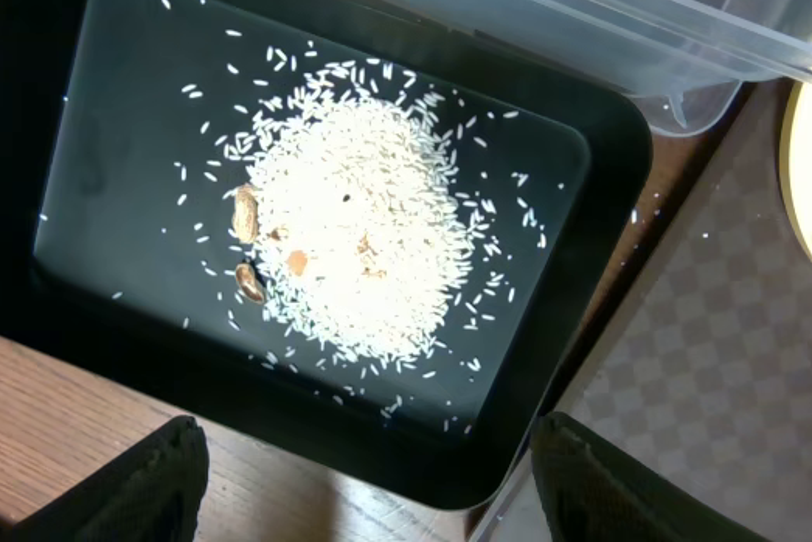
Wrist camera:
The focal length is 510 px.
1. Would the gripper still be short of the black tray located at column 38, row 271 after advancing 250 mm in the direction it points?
nope
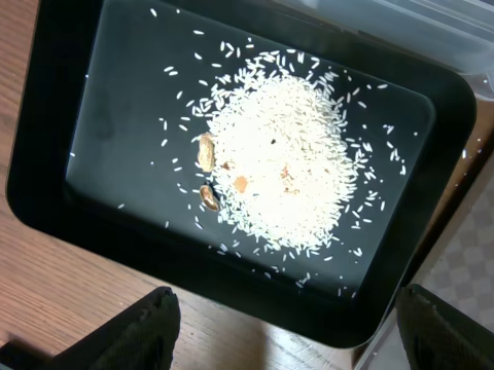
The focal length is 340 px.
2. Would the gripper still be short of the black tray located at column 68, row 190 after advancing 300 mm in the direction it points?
nope
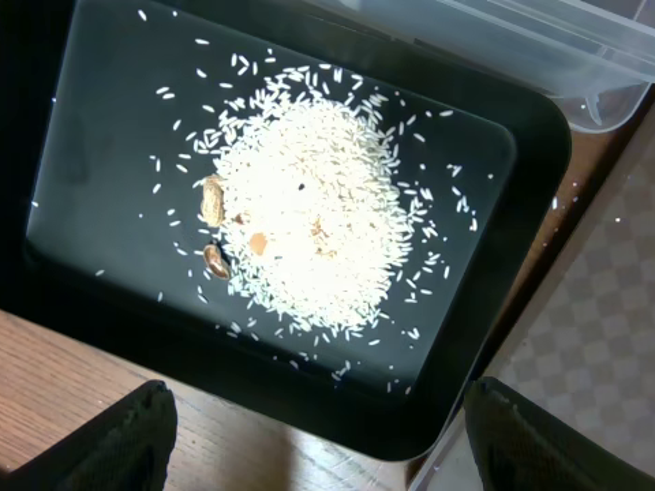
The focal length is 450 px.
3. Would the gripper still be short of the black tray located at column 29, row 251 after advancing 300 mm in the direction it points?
nope
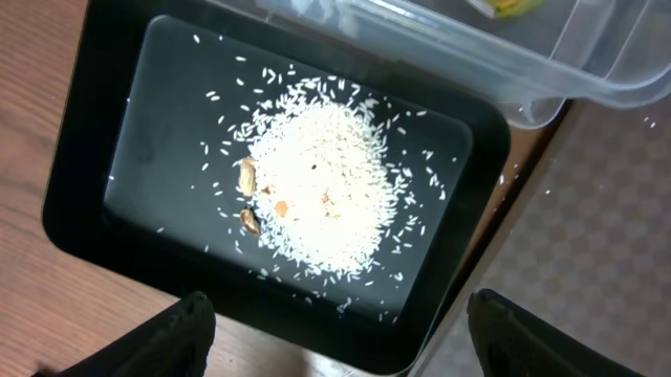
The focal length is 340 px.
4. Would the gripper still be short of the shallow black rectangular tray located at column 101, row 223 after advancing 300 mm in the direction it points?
nope
